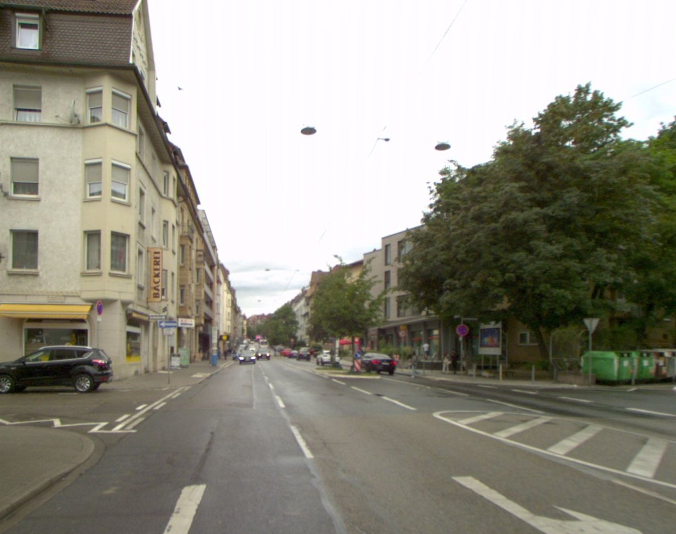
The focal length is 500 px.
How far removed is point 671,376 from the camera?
25862mm

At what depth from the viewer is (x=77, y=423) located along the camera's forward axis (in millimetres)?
10267

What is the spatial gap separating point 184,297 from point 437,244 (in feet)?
66.9

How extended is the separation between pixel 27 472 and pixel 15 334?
16.7m

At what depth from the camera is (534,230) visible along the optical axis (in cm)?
2702

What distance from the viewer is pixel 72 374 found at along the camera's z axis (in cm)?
1601

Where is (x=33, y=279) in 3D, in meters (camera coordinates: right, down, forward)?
(-13.22, 0.45, 19.93)

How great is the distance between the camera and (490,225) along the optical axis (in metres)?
30.6

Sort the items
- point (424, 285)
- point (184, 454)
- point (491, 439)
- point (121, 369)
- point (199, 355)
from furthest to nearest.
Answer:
1. point (199, 355)
2. point (424, 285)
3. point (121, 369)
4. point (491, 439)
5. point (184, 454)

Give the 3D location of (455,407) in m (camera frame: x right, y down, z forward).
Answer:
(3.15, 3.99, 14.22)

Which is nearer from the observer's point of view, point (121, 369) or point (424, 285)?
point (121, 369)

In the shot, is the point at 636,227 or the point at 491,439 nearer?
the point at 491,439

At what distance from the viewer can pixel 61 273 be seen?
20298 mm

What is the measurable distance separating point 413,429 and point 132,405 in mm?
8226

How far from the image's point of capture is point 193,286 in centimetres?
4104

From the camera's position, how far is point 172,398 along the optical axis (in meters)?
15.4

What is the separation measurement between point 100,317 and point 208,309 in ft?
143

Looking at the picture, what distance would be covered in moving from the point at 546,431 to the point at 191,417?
7774 millimetres

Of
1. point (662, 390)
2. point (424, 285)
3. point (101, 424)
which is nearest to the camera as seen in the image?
point (101, 424)

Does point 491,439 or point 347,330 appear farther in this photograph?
point 347,330

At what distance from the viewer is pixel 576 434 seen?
405 inches

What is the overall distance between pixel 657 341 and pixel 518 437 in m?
48.7

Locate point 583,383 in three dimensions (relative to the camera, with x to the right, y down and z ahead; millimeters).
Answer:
(10739, 5384, 23970)
